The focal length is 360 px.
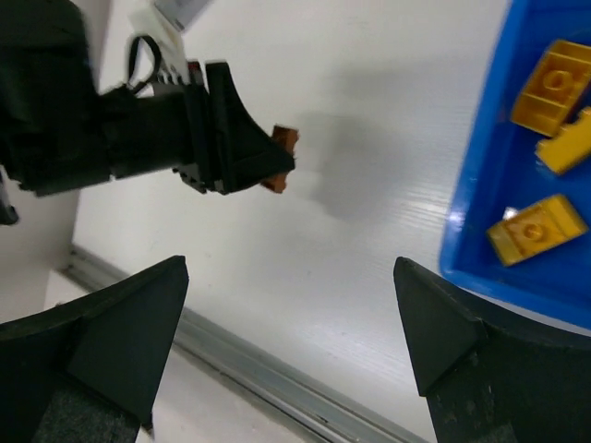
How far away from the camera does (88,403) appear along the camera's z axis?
0.08m

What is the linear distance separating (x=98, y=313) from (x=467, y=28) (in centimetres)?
36.2

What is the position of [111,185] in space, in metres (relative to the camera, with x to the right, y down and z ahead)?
(-0.345, -0.059, 0.645)

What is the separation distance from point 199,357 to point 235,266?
5.72 inches

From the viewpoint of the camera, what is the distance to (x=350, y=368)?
367 millimetres

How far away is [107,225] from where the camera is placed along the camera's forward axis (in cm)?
64.6

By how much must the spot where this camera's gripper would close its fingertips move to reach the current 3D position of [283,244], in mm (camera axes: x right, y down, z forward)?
(-18, 10, 273)

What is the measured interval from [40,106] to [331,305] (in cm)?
29.8

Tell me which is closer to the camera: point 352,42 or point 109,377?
point 109,377

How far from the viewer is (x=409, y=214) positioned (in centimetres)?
34.1

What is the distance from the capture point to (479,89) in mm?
313

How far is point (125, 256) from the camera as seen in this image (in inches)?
23.92

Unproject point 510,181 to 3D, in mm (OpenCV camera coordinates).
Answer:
(168, -31, 293)

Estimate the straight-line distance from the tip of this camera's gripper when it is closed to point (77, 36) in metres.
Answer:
0.16

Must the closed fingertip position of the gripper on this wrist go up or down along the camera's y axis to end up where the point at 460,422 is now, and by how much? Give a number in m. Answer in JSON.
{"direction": "down", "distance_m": 0.030}

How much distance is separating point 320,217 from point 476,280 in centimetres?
19.3

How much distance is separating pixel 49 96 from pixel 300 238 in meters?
0.27

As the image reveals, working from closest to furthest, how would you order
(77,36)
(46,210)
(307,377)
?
(77,36) → (307,377) → (46,210)

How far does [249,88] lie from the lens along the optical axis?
1.529 ft

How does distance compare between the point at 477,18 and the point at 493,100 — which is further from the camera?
the point at 477,18

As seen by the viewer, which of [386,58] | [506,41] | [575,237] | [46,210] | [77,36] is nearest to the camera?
[77,36]

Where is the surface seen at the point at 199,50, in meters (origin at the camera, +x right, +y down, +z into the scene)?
(-0.152, -0.247, 0.528)

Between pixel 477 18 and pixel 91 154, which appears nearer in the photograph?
pixel 91 154

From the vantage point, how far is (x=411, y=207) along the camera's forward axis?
0.34 m

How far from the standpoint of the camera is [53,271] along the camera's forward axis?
2.459 ft

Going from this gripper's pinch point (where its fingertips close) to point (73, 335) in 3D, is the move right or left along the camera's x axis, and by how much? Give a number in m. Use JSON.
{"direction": "left", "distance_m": 0.044}

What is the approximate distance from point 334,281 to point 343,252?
0.03 m
